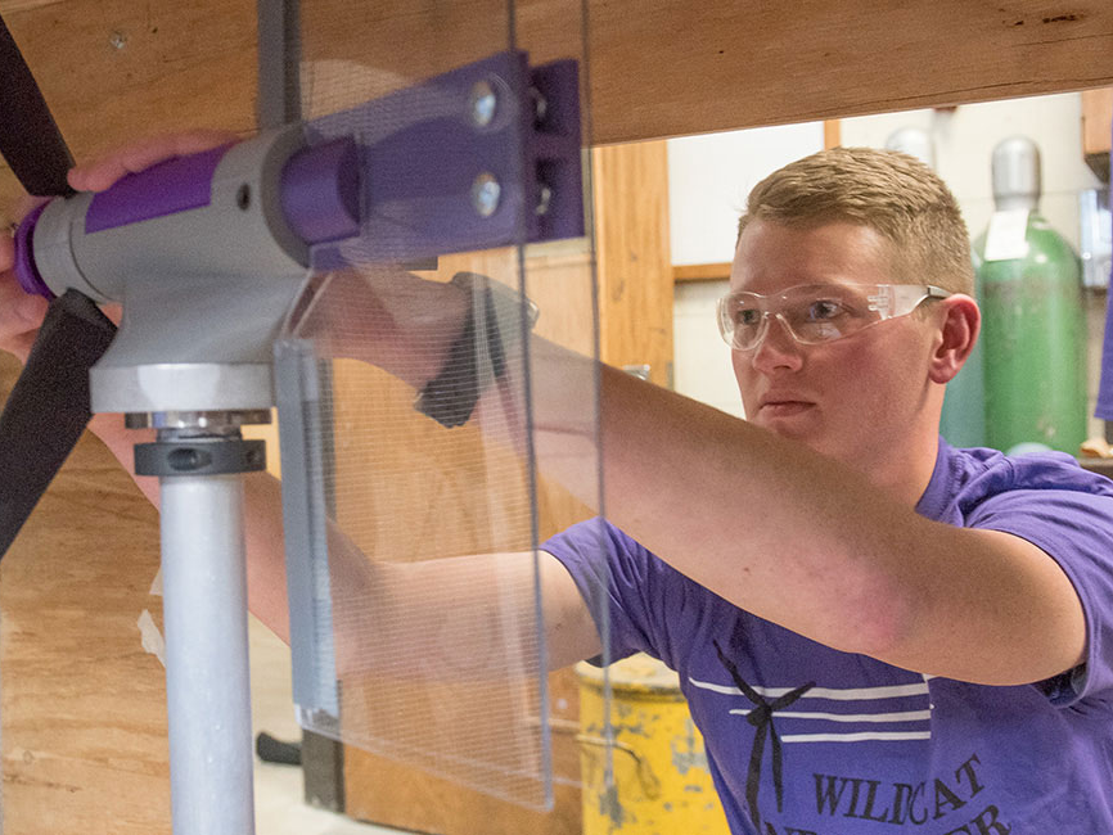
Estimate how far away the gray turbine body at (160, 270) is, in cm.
48.9
